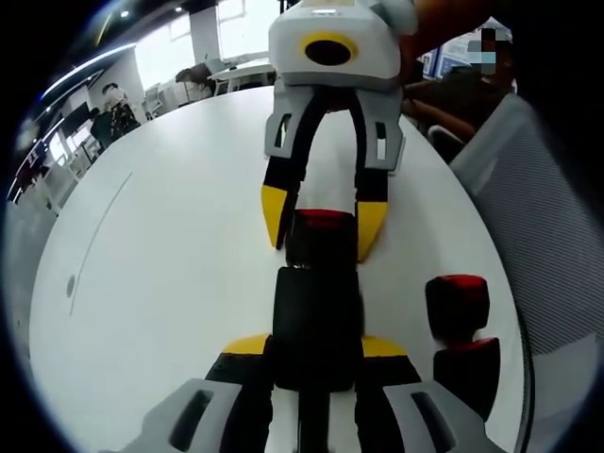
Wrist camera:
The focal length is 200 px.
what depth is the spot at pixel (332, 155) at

9.2 inches.

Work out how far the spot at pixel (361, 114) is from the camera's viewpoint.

4.6 inches.

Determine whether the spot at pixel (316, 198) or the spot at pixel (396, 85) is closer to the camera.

The spot at pixel (396, 85).

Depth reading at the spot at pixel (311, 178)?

8.2 inches.

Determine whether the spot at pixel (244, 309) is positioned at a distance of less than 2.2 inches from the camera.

No.

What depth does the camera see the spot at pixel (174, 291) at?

5.4 inches.

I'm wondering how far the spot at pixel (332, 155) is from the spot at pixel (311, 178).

2.2 inches.

